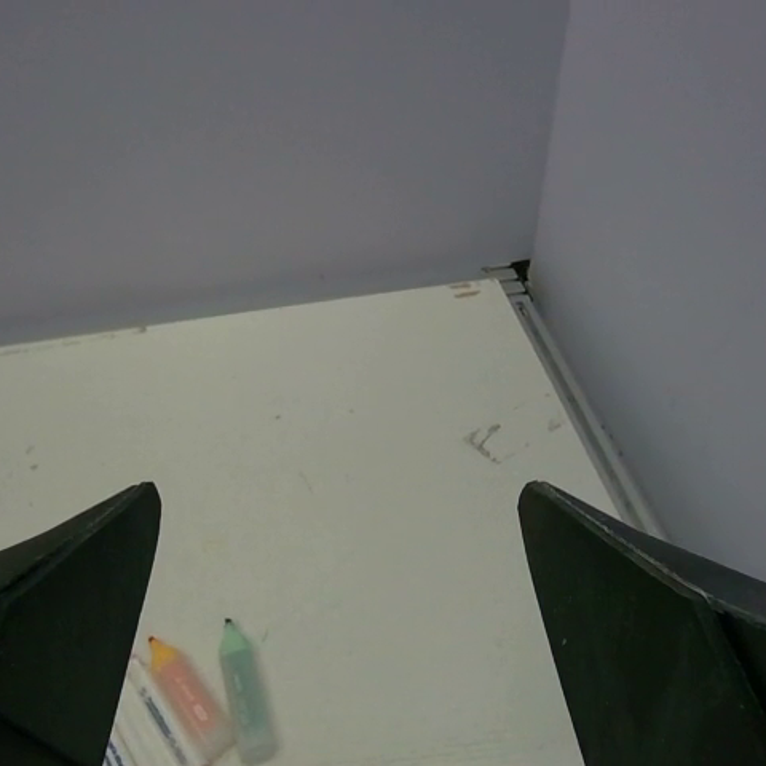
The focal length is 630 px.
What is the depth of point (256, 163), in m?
0.686
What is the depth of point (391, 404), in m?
0.645
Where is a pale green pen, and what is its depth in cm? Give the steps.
Location: (243, 685)
Edge pixels: (226, 695), (264, 687)
Span in the image = sqrt((264 - 226)^2 + (695 - 687)^2) = 39 px
True span: about 2.7 cm
Distance from the camera = focal length * true span / span in the image = 630 * 2.7 / 39 = 43.6 cm
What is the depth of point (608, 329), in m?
0.625
